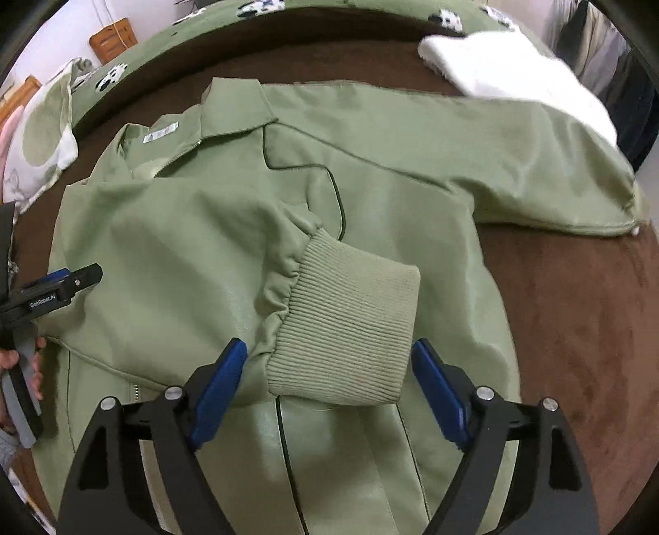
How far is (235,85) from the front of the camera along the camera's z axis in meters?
0.25

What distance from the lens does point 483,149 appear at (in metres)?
0.17

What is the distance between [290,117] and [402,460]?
0.31 m

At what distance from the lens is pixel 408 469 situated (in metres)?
0.11

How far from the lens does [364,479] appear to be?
0.372ft

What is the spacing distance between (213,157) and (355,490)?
306 millimetres

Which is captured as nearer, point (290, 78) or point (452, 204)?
point (452, 204)

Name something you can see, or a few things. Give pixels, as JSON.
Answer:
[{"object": "green blanket", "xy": [384, 5]}, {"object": "white folded cloth", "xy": [515, 78]}]

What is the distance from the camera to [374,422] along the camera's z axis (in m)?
0.13

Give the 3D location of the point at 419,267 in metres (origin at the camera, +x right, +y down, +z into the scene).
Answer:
(0.056, -0.005, 0.150)

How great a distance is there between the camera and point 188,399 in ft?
0.23

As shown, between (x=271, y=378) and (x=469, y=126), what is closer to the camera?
(x=271, y=378)

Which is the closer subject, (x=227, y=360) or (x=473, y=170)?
(x=227, y=360)

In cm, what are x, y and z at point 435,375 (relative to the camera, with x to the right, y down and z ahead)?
(4.0, 3.7, 8.4)

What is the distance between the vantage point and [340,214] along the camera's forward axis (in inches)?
7.01

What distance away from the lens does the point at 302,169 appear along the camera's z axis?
7.92 inches

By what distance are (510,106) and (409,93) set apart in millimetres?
128

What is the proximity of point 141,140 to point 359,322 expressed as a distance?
387 mm
